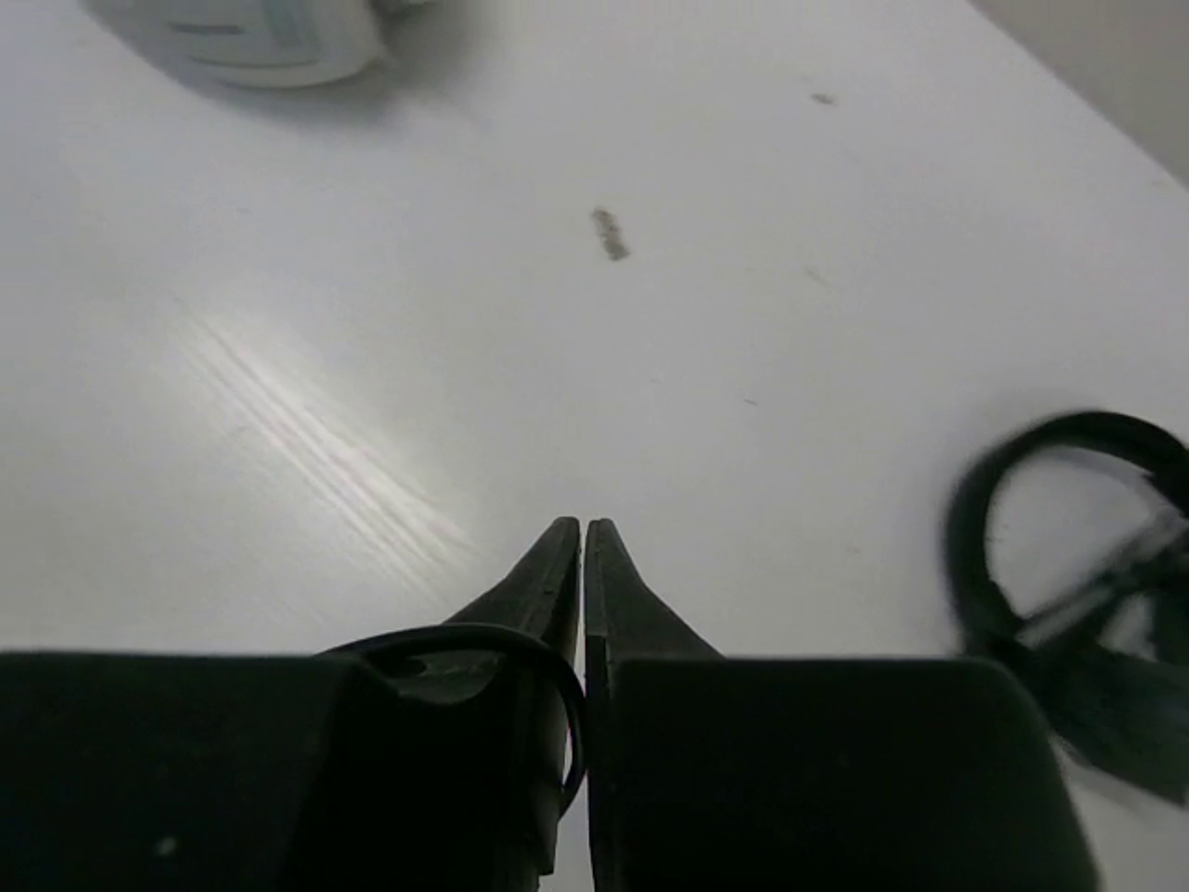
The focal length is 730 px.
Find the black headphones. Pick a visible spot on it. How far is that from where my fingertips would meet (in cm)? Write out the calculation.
Where the fingertips would meet: pixel (582, 534), depth ≈ 14.9 cm
Black headphones: pixel (1117, 705), depth ≈ 31.6 cm
Ahead = object depth - fingertip depth = 31.6 - 14.9 = 16.7 cm
Right of the fingertips ≈ 22.8 cm
Down from the fingertips ≈ 9.7 cm
Distance = √(ahead² + right² + down²) = √(16.7² + 22.8² + 9.7²) = 29.9 cm
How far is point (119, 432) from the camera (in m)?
0.315
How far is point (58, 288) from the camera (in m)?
0.326
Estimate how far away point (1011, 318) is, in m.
0.419
